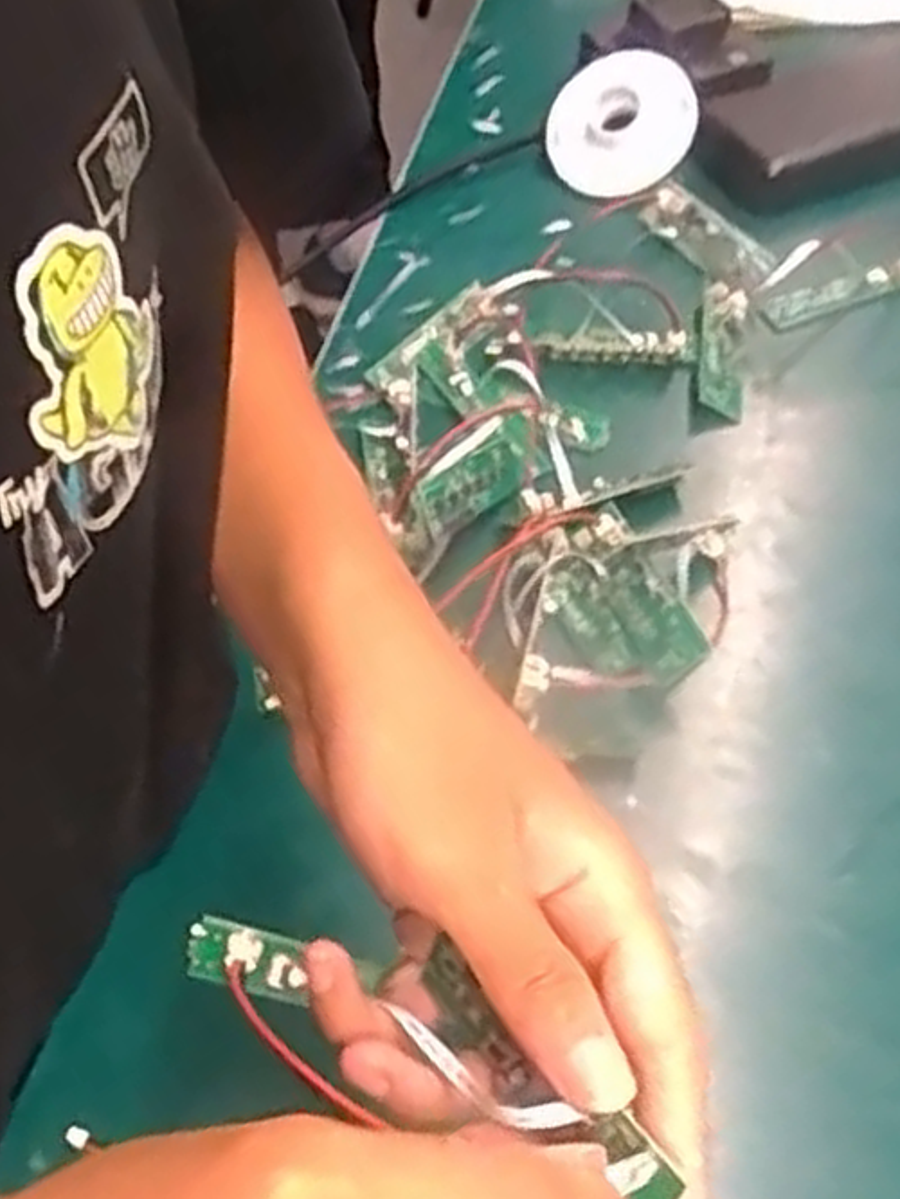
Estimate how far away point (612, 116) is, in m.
0.62
